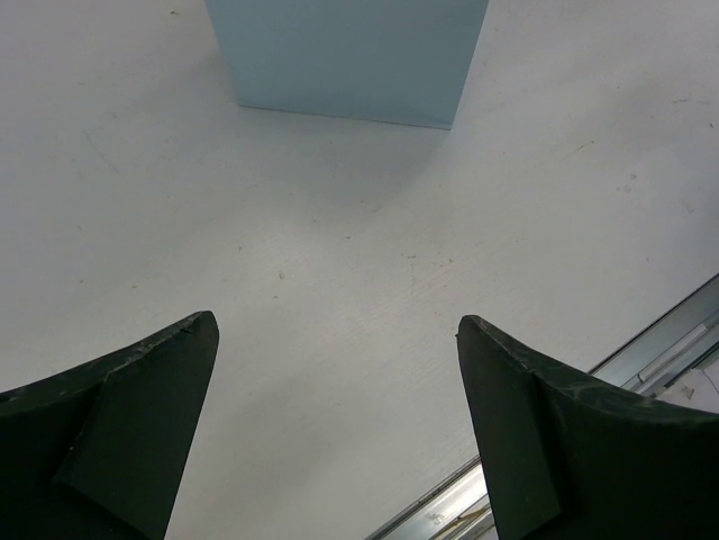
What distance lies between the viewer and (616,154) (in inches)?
15.94

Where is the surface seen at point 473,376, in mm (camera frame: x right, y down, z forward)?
(36, 30, 130)

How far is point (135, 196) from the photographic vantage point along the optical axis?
40.3cm

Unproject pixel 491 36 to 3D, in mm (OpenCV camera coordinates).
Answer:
(146, -247, 454)

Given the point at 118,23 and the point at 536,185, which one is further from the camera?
the point at 118,23

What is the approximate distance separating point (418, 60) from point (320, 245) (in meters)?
0.17

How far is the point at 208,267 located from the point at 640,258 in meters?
0.37

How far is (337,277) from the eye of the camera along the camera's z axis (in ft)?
1.22

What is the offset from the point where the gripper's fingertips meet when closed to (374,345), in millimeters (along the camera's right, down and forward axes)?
(24, 40, 204)

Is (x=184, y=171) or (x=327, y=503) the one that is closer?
(x=327, y=503)

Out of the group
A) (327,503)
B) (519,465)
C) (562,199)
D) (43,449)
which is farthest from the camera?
(562,199)

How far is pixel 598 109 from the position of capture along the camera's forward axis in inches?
16.61

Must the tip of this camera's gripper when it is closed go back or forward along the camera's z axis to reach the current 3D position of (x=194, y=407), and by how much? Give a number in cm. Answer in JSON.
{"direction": "back", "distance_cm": 1.8}

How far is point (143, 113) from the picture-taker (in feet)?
1.42

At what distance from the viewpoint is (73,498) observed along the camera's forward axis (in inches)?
2.97

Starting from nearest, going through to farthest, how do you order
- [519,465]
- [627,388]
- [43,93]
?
[519,465] < [627,388] < [43,93]

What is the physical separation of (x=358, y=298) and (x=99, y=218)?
0.809 feet

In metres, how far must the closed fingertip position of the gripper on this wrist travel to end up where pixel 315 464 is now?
0.22

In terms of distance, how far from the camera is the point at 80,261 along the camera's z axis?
0.38 metres

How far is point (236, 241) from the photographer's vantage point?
38.6 centimetres

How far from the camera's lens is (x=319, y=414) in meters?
0.34

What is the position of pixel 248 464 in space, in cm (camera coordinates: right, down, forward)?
(-7.6, 14.1, 32.7)

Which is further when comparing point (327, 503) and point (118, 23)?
point (118, 23)

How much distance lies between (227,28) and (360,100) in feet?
0.41

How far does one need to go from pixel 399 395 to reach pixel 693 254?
0.28m

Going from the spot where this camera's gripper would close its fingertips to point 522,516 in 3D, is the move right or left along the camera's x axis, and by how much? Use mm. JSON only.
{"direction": "right", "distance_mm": 42}

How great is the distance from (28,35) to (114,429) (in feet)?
1.85
